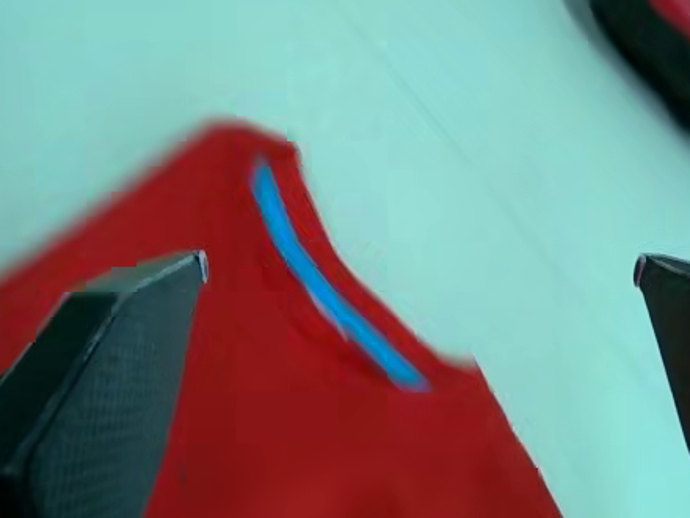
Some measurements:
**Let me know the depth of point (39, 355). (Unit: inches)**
2.7 inches

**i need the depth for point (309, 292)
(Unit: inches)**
8.7 inches

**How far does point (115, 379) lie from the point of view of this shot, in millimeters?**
72 millimeters

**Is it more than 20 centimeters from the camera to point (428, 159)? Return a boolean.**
True

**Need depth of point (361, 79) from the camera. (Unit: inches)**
11.9 inches

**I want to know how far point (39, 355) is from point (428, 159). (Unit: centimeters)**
24.9 centimeters

